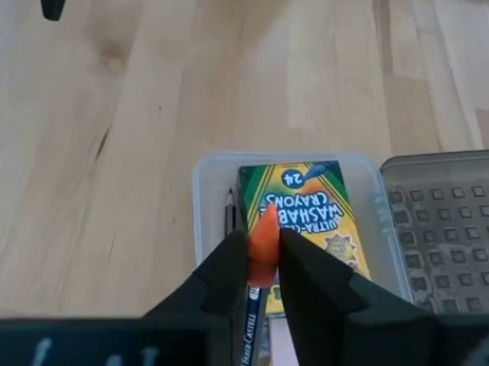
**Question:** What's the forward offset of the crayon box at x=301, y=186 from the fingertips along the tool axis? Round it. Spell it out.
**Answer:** twelve centimetres

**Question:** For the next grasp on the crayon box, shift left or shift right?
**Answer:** right

